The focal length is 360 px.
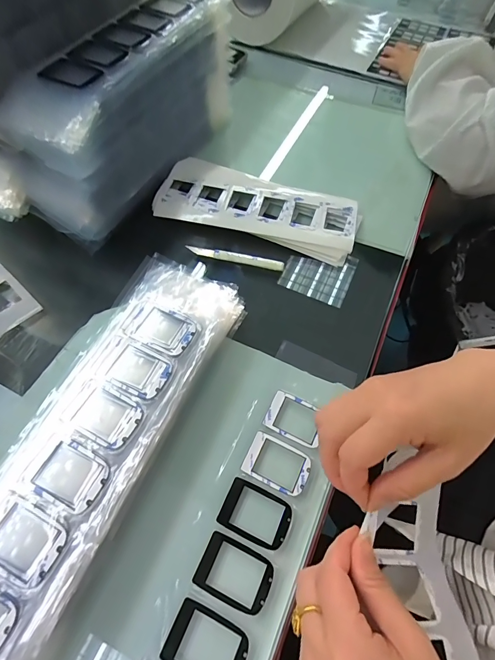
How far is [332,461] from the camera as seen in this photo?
0.235m

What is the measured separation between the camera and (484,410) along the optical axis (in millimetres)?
212

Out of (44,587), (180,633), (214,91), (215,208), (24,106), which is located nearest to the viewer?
(44,587)

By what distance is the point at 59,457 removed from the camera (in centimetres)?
23.8

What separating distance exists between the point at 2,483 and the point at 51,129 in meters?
0.286

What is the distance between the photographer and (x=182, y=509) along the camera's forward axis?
0.268 metres

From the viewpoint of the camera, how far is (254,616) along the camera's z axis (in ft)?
0.789

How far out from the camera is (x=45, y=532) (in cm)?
21.7

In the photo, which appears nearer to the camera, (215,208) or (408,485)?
(408,485)

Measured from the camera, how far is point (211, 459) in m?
0.289

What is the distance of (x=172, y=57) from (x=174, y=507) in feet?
1.488

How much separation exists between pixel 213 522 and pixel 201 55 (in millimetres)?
513

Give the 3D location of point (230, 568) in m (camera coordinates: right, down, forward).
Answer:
(-0.012, 0.170, 0.253)

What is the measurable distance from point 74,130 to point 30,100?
2.05 inches

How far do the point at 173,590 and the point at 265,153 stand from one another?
1.779 ft

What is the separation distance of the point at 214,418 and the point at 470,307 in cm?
89.1

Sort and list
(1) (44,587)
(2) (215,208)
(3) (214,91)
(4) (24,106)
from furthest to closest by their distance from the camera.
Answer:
(3) (214,91), (2) (215,208), (4) (24,106), (1) (44,587)

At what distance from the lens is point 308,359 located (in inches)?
13.38

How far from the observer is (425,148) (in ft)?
1.560

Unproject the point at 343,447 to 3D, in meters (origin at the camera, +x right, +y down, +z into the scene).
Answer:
(0.061, 0.075, 0.225)

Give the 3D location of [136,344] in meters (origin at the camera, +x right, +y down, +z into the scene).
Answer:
(-0.088, 0.012, 0.281)

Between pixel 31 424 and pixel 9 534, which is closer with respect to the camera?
pixel 9 534

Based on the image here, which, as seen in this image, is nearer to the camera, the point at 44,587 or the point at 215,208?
the point at 44,587
